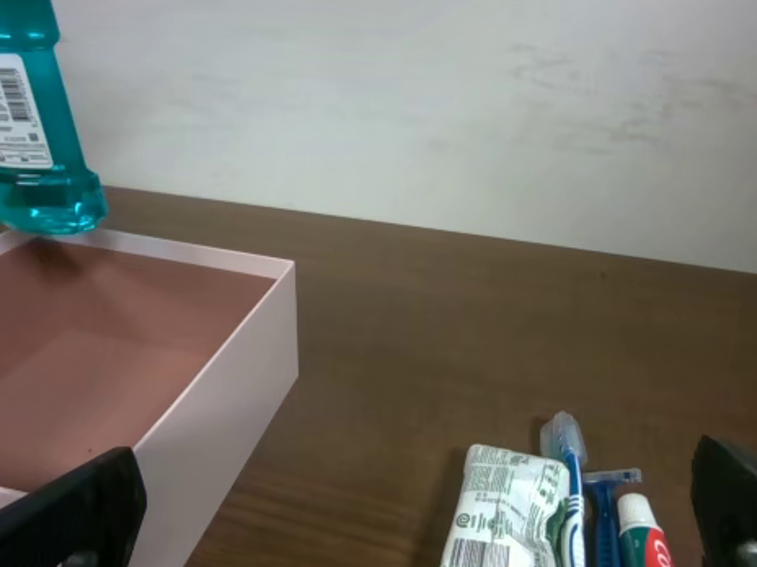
> How much space is there between your fingertips and the toothpaste tube @ 641,538, in cm?
Estimated at 22.0 cm.
